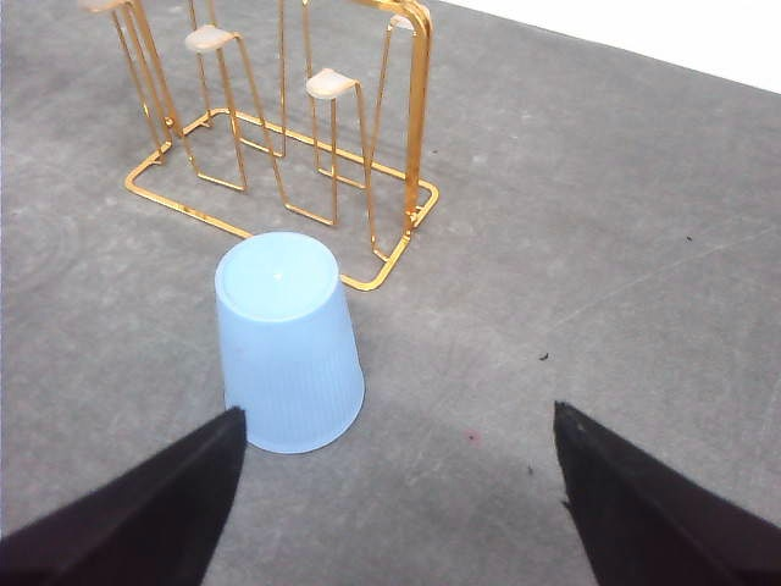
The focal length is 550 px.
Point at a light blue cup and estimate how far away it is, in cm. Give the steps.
Location: (291, 369)
Endpoints: (221, 349), (353, 335)
Size in the image = sqrt((353 - 221)^2 + (349 - 335)^2) = 133 px
Physical size ≈ 6.7 cm
Distance from the camera = focal length * physical size / size in the image = 550 * 6.7 / 133 = 27.7 cm
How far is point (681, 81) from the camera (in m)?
0.602
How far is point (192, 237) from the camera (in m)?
0.412
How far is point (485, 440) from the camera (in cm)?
32.6
